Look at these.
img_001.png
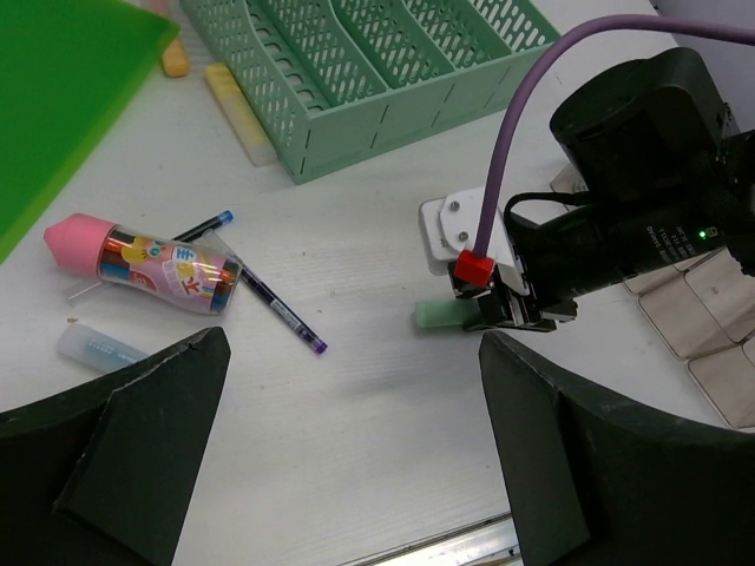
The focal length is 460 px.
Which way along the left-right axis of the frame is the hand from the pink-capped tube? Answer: Right
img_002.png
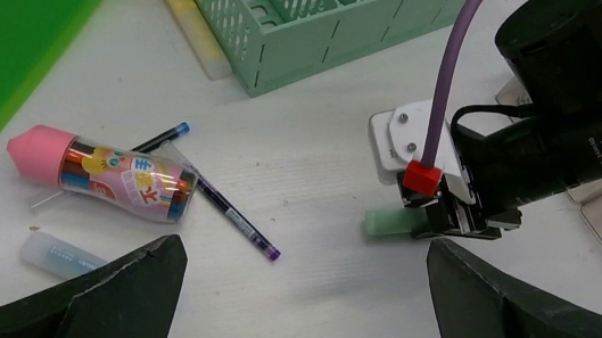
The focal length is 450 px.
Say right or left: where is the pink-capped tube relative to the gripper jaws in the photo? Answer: Left
